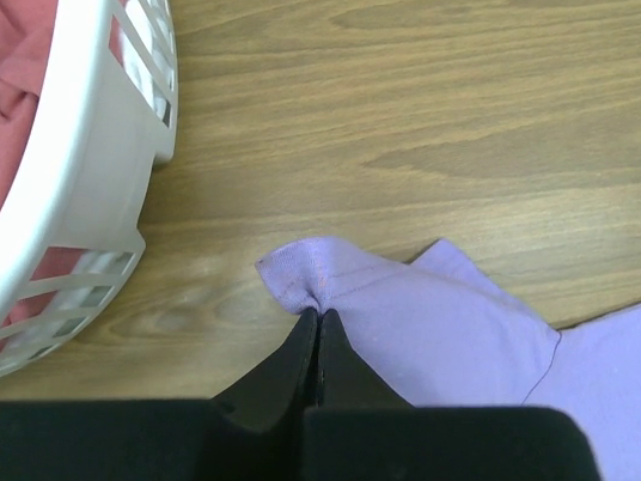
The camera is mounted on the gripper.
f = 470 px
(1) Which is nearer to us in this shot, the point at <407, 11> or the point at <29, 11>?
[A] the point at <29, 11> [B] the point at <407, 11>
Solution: A
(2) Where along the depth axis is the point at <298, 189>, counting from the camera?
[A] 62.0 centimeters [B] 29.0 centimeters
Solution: B
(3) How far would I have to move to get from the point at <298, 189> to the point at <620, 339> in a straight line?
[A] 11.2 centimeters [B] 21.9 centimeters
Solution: B
